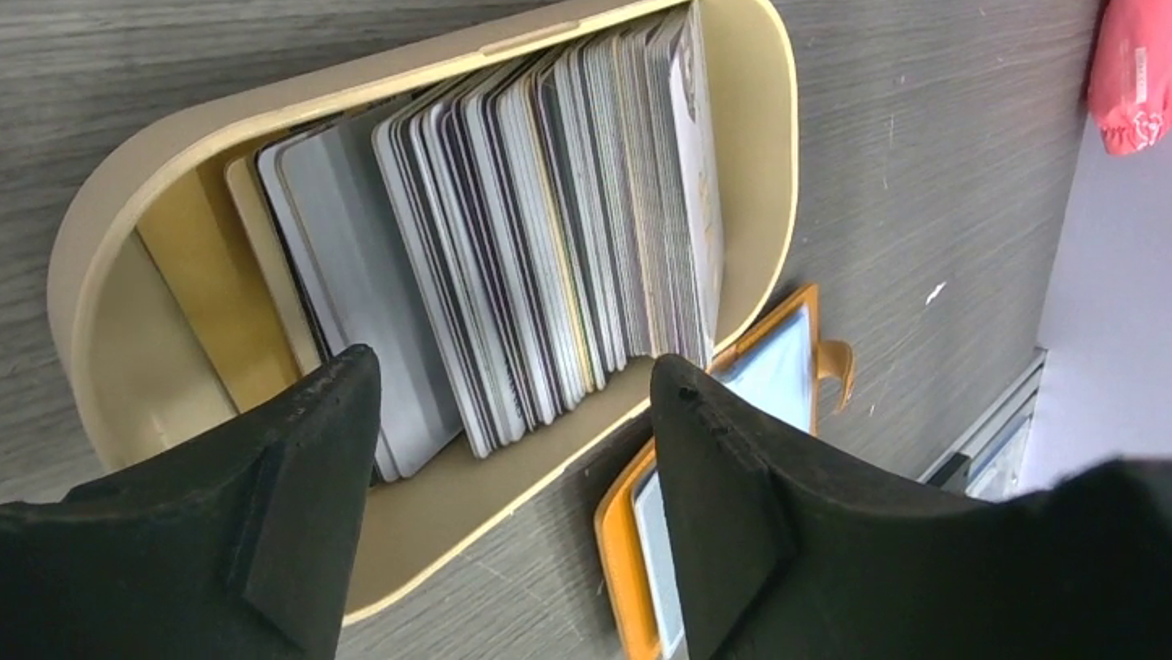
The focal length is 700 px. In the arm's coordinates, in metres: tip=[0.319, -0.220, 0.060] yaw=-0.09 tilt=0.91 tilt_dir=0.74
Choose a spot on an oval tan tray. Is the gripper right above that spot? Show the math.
Oval tan tray: pixel (153, 399)
Where the gripper would land: (468, 340)
Gap right in the image ≈ -0.062 m
Gap up in the image ≈ -0.004 m
Image right, in the arm's axes = (cos(yaw), sin(yaw)) = (cos(-0.09), sin(-0.09)) = (0.996, -0.090)
Image up, in the arm's axes = (-sin(yaw), cos(yaw)) = (0.090, 0.996)
Move = gap right × image right + gap up × image up = -0.062 × (0.996, -0.090) + (-0.004) × (0.090, 0.996) = (-0.062, 0.002) m
New position = tip + move = (0.319, -0.220) + (-0.062, 0.002) = (0.257, -0.218) m
Distance to move = √((-0.062)² + 0.002²) = 0.062 m
Lined up (within 0.02 m)? 0.062 ≥ 0.02, so no
